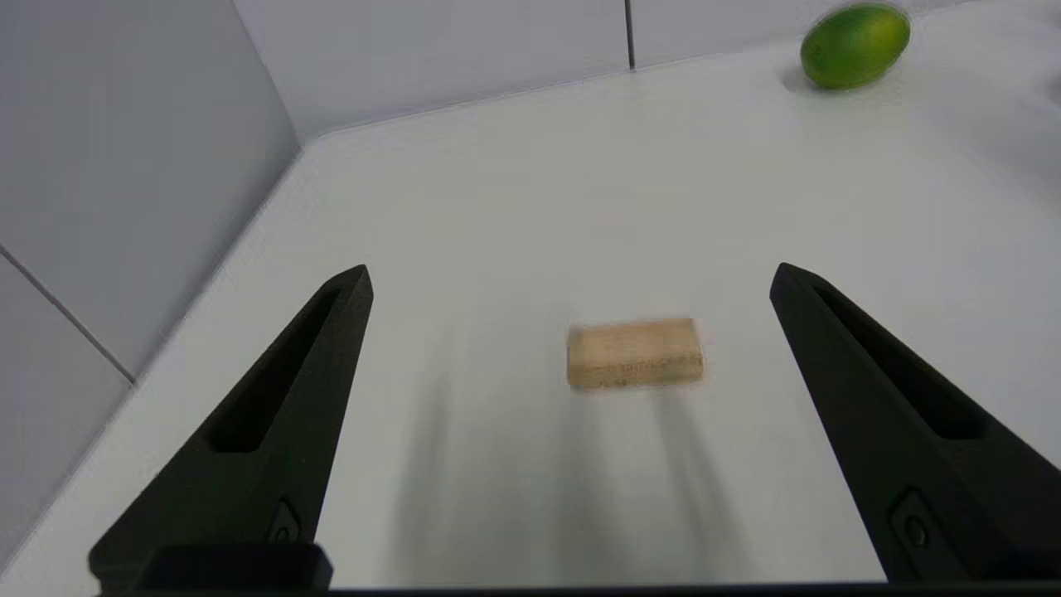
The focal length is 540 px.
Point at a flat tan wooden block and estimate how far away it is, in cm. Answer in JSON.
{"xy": [634, 352], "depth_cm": 24.7}
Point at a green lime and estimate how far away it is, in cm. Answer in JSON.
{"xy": [855, 34], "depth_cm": 41.8}
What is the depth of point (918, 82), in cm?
44.2
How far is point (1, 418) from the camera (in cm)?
24.6
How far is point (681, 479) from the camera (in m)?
0.211
